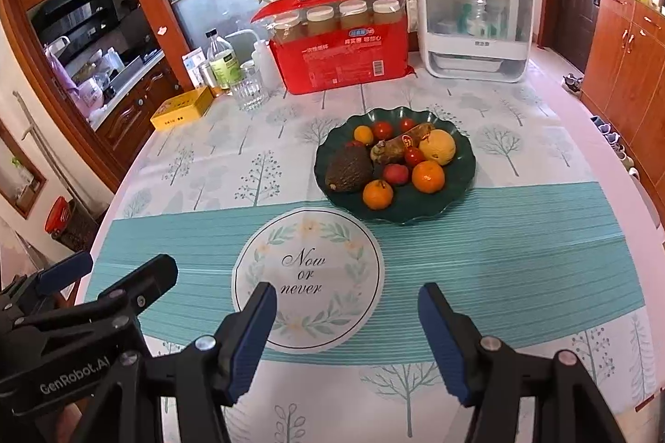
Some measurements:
Question: A case fits the yellow round fruit at <436, 146> snugly. Would there be room to spare if the dark green plate at <411, 205> were put in it instead?
[A] yes [B] no
Answer: [B]

Question: Which of the dark green plate at <411, 205> or the yellow round fruit at <436, 146> would be the wrong answer to 'which is smaller in real life?'
[A] the yellow round fruit [B] the dark green plate
Answer: [B]

